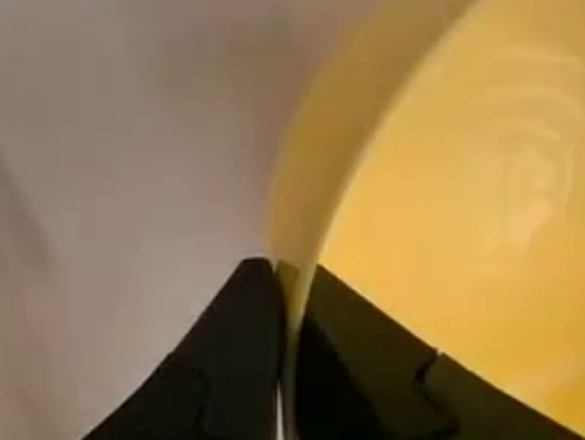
(1) Ranking the spot at pixel <306, 279> and the spot at pixel <109, 279> by distance from the camera, which comes out farther?
Solution: spot at pixel <109, 279>
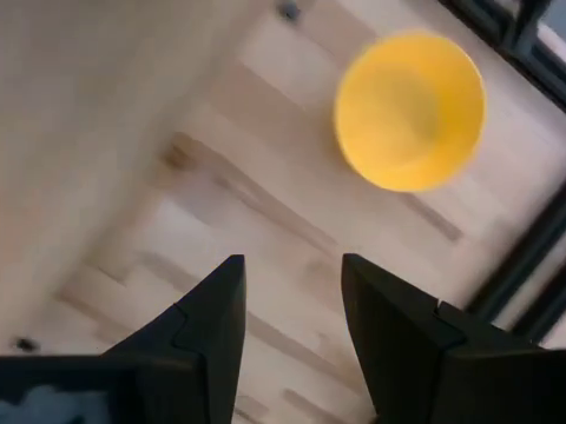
(2) Ranking the spot at pixel <24, 95> and the spot at pixel <351, 227> by distance from the camera, which comes out farther?
Solution: spot at pixel <351, 227>
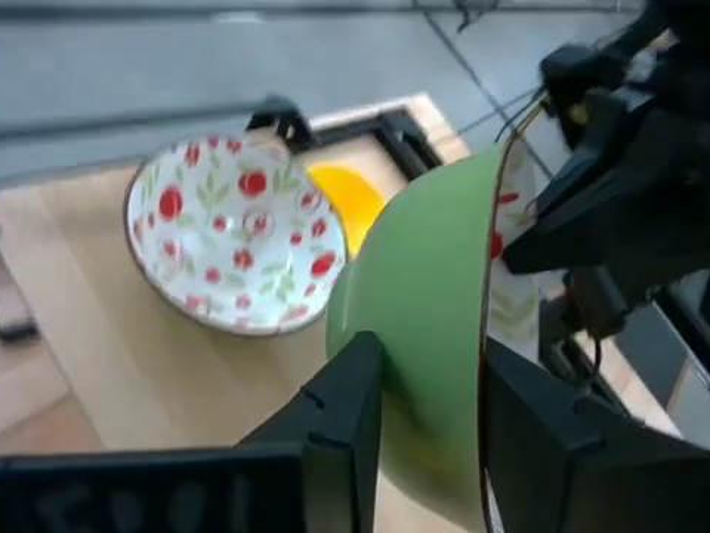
(3) Ranking the spot at pixel <621, 436> and the spot at pixel <287, 65> by distance from the camera, which comes out farther?
Solution: spot at pixel <287, 65>
